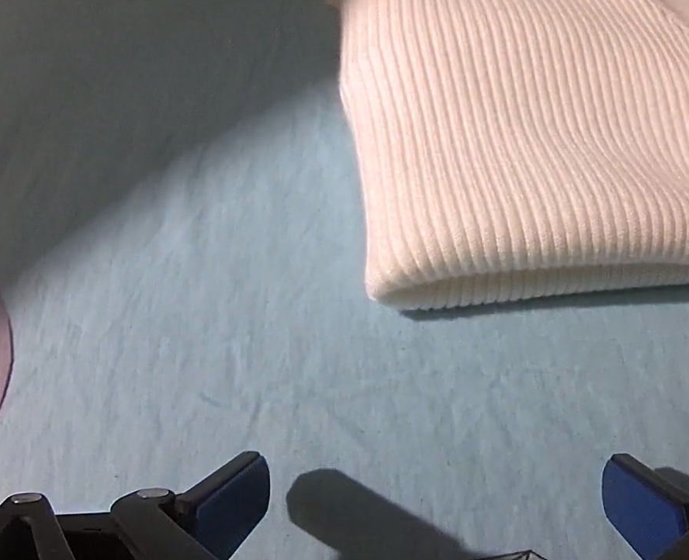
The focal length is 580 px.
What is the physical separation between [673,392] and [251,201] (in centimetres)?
16.9

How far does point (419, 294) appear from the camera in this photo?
7.08 inches

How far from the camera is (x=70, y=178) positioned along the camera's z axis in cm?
25.0

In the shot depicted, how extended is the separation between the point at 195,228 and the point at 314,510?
0.386 ft

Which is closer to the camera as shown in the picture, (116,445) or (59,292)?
(116,445)

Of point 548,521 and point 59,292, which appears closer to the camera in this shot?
point 548,521

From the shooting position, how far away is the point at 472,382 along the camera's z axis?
0.174m

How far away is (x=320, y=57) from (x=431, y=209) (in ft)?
0.499

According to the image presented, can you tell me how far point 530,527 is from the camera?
0.478ft

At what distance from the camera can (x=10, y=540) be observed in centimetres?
8.1

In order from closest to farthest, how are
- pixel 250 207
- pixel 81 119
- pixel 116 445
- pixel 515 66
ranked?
1. pixel 116 445
2. pixel 515 66
3. pixel 250 207
4. pixel 81 119

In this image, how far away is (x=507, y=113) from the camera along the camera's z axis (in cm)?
19.0

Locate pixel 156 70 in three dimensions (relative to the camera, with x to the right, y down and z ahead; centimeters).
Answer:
(-10.6, -11.5, 29.6)

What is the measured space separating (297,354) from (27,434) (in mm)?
102

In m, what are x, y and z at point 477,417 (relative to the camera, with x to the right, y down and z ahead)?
(0.039, 0.041, 0.167)

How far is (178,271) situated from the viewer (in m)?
0.210

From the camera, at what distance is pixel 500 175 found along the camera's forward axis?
0.178 m

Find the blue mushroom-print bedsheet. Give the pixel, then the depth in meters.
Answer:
(161, 210), 0.230 meters
